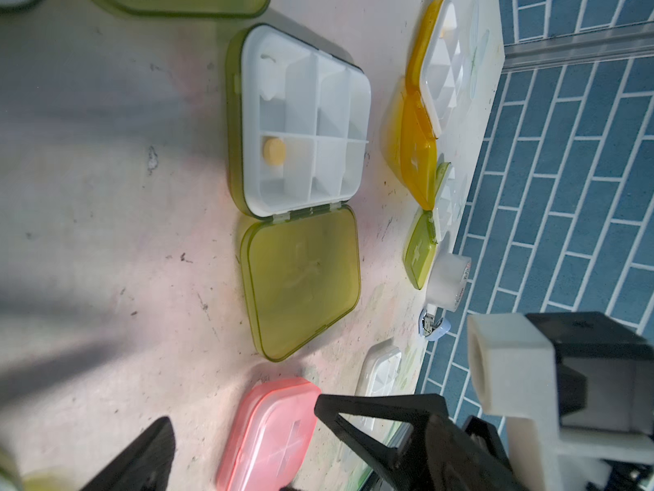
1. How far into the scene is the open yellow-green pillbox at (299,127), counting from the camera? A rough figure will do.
14 cm
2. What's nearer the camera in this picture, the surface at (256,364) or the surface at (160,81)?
the surface at (160,81)
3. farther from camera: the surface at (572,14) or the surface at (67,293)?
the surface at (572,14)
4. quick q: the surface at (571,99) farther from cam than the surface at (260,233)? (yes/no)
yes
